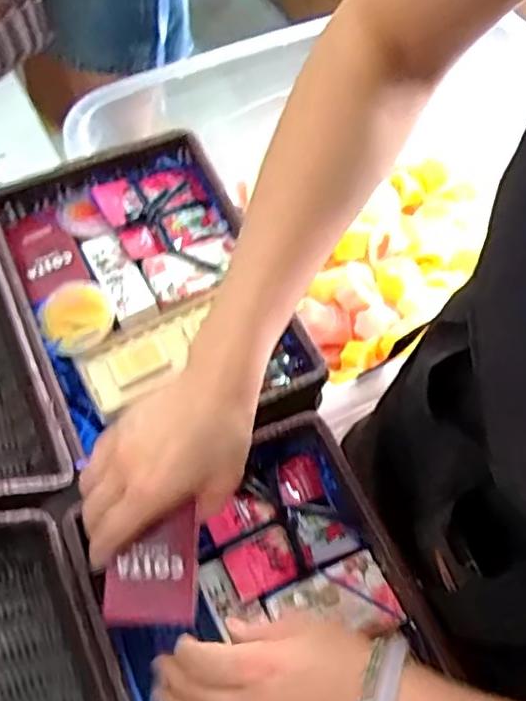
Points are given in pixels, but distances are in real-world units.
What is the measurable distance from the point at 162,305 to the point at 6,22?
441 mm

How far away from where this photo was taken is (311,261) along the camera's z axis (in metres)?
0.36

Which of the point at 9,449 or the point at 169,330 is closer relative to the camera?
the point at 9,449

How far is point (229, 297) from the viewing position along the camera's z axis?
358 millimetres

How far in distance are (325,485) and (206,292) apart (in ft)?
0.65

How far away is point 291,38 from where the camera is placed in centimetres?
84.8

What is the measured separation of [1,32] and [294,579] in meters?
0.69

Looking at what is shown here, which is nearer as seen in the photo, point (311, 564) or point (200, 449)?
point (200, 449)

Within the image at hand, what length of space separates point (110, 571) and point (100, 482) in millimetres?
59

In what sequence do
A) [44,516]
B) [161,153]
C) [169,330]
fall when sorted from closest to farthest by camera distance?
[44,516]
[169,330]
[161,153]

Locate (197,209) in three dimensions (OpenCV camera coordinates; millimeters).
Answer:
(-63, -136, 613)

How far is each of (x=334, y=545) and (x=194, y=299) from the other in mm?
240

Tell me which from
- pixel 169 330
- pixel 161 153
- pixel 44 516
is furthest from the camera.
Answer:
pixel 161 153

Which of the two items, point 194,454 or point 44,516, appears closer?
point 194,454

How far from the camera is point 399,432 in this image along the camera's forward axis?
528mm

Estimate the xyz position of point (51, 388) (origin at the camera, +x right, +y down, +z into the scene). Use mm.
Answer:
(-165, 30, 488)

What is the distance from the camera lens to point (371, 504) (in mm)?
462

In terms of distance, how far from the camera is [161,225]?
59.5cm

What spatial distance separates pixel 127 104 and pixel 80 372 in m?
0.41

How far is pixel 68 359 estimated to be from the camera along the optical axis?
1.733 feet

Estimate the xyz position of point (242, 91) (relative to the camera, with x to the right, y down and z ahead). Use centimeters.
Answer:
(-2.8, -34.7, 86.0)

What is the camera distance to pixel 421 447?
490 mm

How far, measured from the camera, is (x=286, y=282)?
0.35 m
